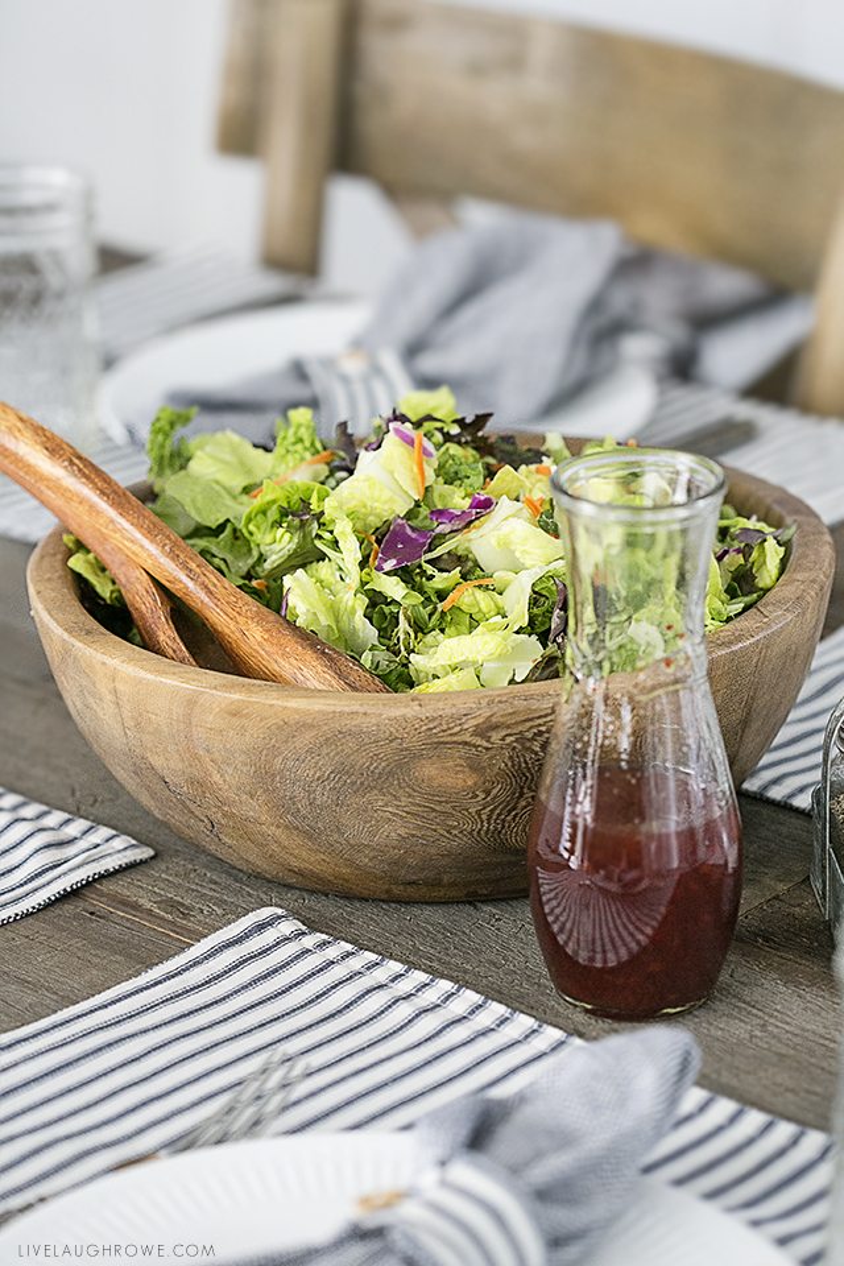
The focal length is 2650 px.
The object referred to as the white plate at (319,335) is roughly 0.27 metres long.
The estimated length of the glass carafe is 0.18 metres.
Of the glass carafe and the shredded carrot at (290,474), the camera is farther from the shredded carrot.
The camera is separated from the white plate at (319,335) by 1.35 metres.
